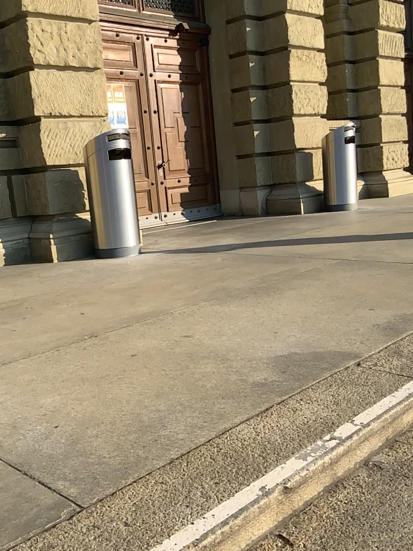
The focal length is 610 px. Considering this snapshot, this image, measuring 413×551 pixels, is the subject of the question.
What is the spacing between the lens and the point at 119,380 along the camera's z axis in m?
2.59

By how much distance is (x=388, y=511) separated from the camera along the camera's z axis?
5.86 feet

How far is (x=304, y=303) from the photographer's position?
12.0 feet

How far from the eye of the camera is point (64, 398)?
2440 mm

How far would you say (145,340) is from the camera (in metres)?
3.11

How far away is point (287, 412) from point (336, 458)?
26cm

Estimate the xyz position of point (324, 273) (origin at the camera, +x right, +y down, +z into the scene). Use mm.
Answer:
(859, -11, 4482)

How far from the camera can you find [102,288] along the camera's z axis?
4310mm

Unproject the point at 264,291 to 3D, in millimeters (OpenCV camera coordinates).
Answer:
(375, 104, 4022)

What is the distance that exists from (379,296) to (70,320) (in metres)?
1.83

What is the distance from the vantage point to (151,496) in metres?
1.67

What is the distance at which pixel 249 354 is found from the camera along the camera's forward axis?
2.79m

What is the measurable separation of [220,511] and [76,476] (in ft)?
1.60

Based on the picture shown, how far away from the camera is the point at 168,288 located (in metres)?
4.21

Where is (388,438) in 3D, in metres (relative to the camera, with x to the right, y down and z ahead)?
(0.65, 0.58, 2.21)
